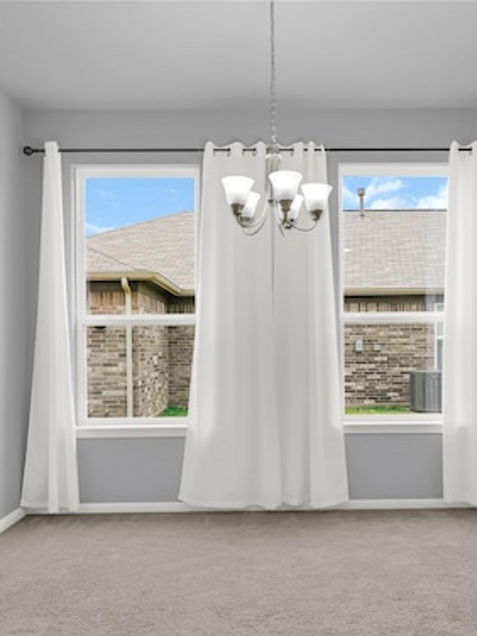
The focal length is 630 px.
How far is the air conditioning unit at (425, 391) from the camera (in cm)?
436.7
